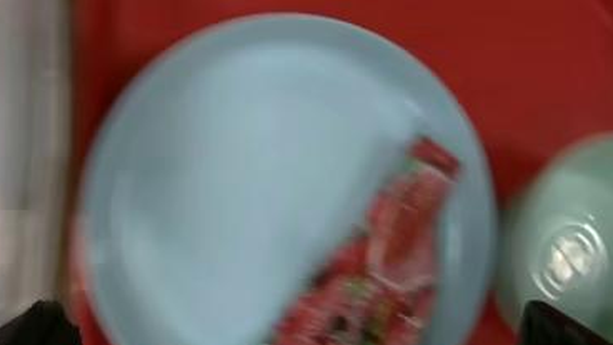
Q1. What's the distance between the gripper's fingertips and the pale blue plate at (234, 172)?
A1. Distance is 16.5 cm.

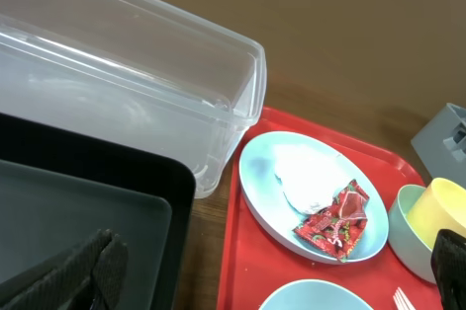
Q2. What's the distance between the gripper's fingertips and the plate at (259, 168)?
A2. Distance is 27.8 cm.

